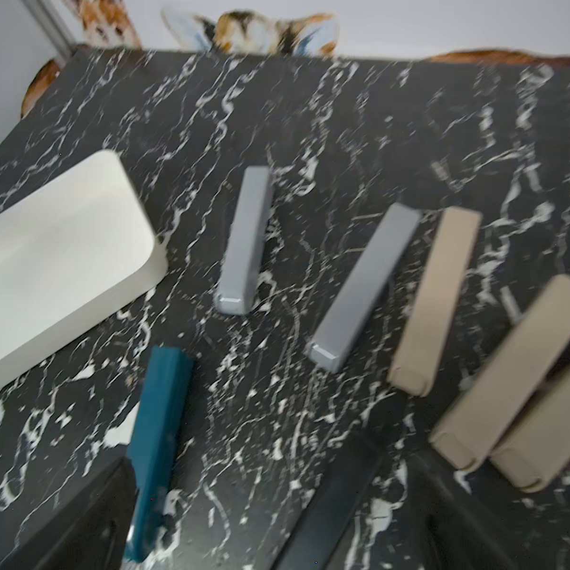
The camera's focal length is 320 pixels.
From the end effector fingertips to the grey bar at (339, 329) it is 16 cm.
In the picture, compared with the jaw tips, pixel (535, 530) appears lower.
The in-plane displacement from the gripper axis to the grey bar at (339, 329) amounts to 5 cm right and 5 cm down.
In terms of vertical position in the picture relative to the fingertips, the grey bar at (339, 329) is further up.
